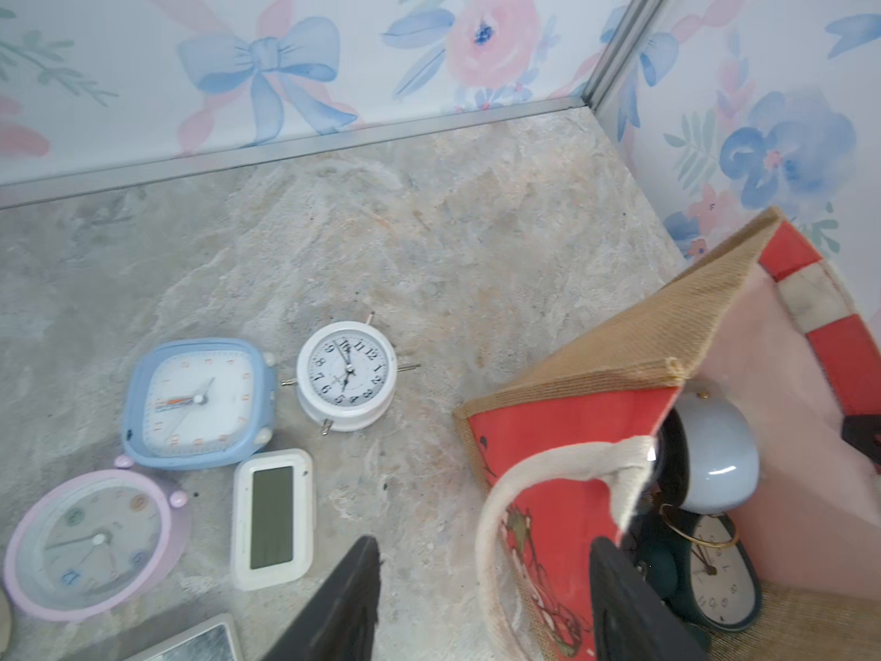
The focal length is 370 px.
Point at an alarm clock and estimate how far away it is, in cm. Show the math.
Pixel: (198, 417)
Opposite edges: (199, 339), (199, 468)
Apparent size = 468 - 339 = 129 px
Physical size ≈ 9.3 cm
Depth = focal length × physical size / apparent size = 370 × 9.3 / 129 = 26.7 cm
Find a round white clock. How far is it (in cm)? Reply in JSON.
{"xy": [346, 362], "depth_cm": 32.1}
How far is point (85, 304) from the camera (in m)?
0.310
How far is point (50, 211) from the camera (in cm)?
32.4
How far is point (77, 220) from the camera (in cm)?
32.8
